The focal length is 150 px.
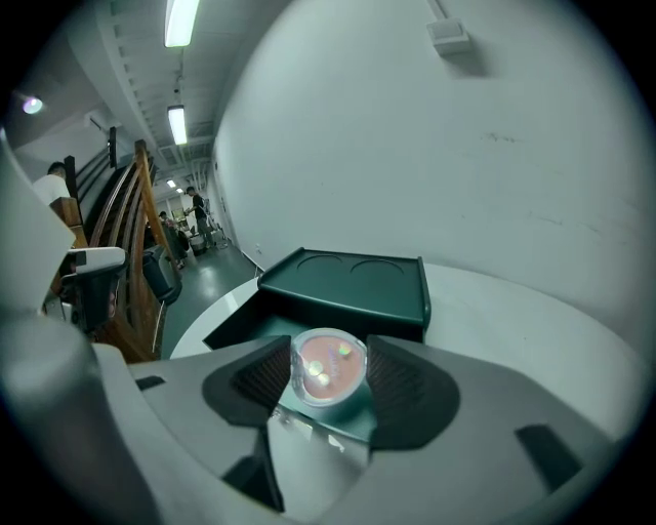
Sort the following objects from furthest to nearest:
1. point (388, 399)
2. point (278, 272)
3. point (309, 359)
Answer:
1. point (278, 272)
2. point (309, 359)
3. point (388, 399)

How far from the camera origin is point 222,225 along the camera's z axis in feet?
11.197

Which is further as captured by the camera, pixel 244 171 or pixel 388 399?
pixel 244 171

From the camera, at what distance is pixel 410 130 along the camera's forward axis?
29.1cm

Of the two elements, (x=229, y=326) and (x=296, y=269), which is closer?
(x=229, y=326)

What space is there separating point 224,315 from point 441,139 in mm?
612

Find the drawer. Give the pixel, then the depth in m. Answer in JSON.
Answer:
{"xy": [255, 334], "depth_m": 0.219}

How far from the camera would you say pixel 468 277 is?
28.5cm

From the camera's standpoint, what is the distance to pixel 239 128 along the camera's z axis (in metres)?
1.030

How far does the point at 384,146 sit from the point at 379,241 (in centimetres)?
29.1

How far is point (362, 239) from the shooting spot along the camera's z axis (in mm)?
550

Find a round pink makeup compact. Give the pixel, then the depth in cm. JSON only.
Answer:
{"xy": [328, 367], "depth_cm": 9.3}

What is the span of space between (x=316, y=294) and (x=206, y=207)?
13.623 feet

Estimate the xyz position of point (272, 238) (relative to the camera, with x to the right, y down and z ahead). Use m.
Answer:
(-0.451, -0.183, 1.219)

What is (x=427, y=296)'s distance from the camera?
0.155 m

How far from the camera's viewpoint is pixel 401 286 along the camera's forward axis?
7.59 inches

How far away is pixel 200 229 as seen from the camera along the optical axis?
2.893m

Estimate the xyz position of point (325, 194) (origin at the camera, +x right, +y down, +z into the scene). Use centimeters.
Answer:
(-0.7, -27.1, 59.9)

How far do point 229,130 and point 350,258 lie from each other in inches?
83.11
